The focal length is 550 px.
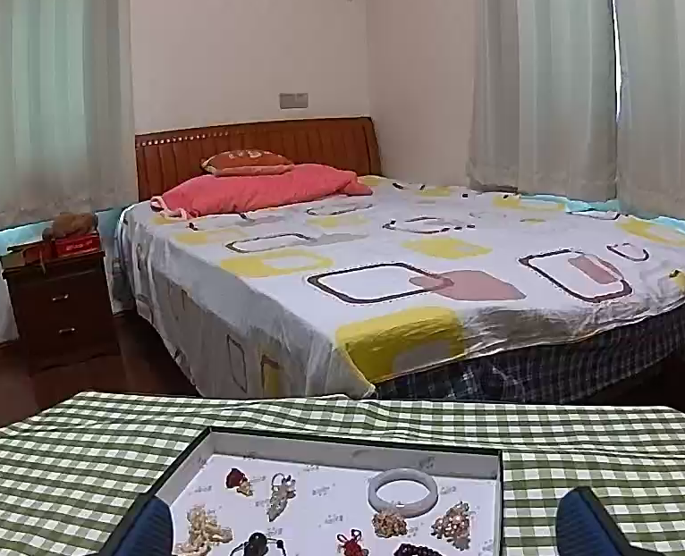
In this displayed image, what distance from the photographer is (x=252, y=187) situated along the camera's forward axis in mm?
2360

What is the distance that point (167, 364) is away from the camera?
84.75 inches

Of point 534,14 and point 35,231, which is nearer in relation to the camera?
point 534,14

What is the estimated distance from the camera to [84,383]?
2.00 meters

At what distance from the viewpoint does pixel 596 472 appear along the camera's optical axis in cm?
50.9

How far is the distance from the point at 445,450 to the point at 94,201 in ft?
7.64

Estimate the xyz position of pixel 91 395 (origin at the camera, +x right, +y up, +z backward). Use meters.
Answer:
(-0.415, -0.182, -0.821)

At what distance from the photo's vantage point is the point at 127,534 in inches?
3.56

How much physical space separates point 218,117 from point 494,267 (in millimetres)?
2051

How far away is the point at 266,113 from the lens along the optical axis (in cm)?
287.8

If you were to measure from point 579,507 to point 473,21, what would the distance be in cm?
261.0

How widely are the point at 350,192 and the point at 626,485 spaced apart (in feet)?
7.08

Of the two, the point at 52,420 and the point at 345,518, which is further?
the point at 52,420

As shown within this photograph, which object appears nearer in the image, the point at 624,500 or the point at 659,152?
the point at 624,500

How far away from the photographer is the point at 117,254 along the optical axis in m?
2.52

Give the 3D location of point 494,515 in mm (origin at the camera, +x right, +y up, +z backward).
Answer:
(142, -219, -463)

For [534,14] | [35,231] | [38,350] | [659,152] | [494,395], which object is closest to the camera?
[494,395]

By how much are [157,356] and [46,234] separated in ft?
2.52

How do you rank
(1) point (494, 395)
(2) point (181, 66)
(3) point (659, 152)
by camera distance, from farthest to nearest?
(2) point (181, 66)
(3) point (659, 152)
(1) point (494, 395)

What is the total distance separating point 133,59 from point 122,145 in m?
0.47

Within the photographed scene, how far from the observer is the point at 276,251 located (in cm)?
133.1

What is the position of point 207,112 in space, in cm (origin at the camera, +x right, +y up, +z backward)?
(-69.6, 87.6, -271.4)

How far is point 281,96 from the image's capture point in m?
2.90
